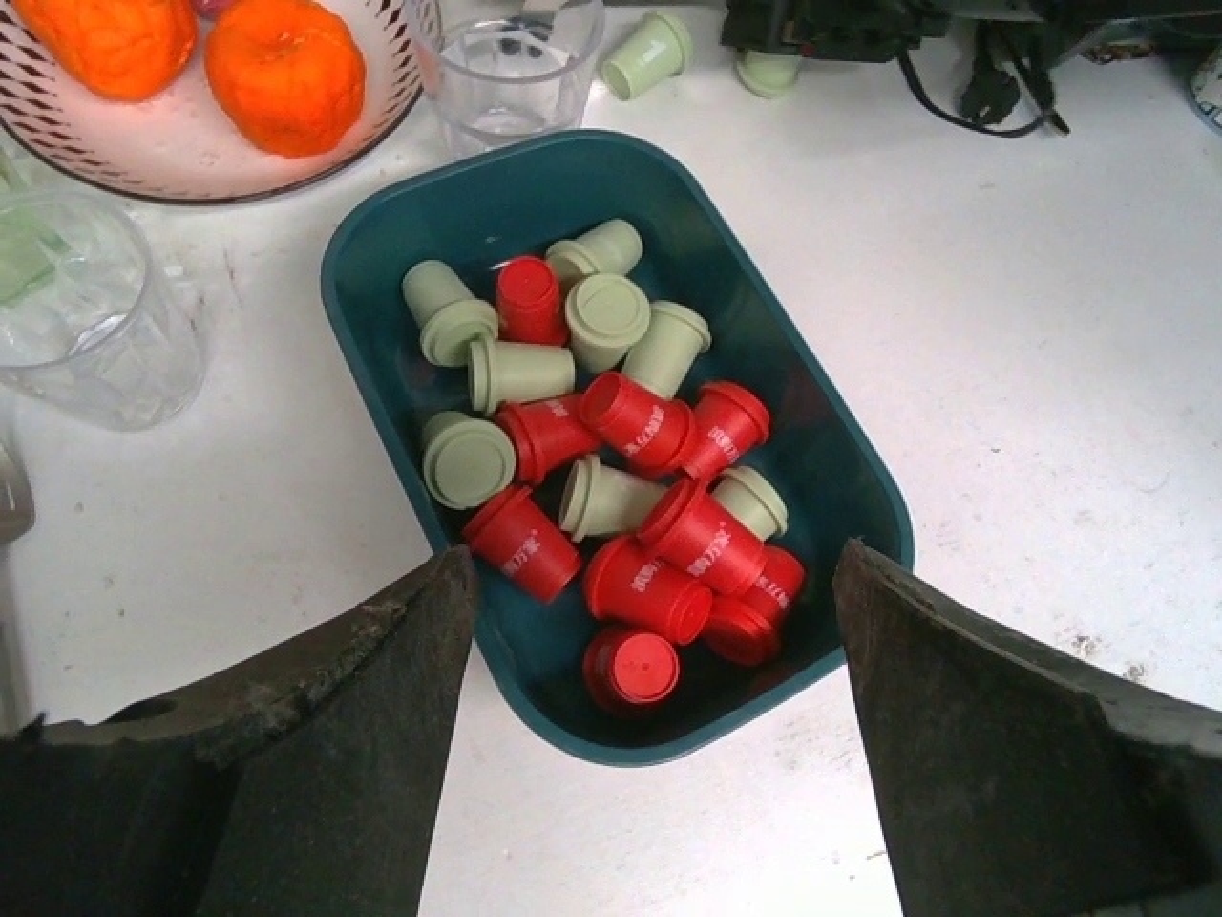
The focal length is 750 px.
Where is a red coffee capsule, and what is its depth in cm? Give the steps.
Location: (510, 533)
Edge pixels: (485, 505), (564, 583)
Apparent size = sqrt((564 - 485)**2 + (583 - 505)**2) = 111 px
True size ~ 4.3 cm
Depth = focal length * true size / apparent size = 750 * 4.3 / 111 = 29.1 cm
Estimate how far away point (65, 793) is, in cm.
5.0
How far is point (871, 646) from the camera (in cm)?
12.3
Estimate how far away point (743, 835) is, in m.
0.293
